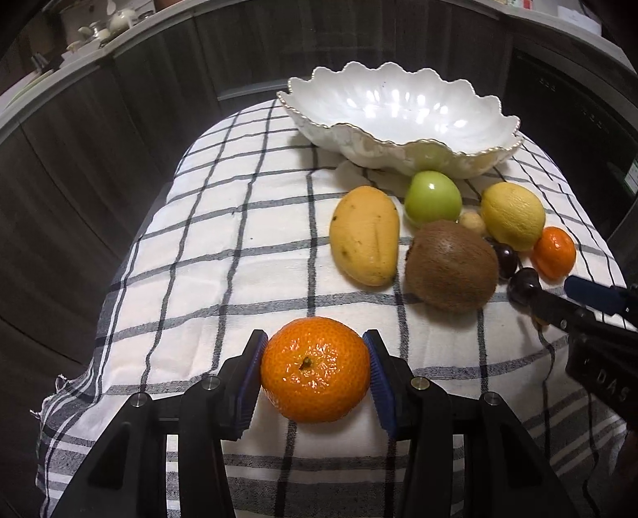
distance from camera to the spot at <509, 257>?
It's 15.0cm away.
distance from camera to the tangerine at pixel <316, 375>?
It's 8.4cm away.
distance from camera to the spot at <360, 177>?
It's 23.4cm away.
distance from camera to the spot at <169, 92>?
It's 63.6cm away.
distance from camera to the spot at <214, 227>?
It's 21.3cm away.
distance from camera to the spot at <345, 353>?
It's 9.1cm away.
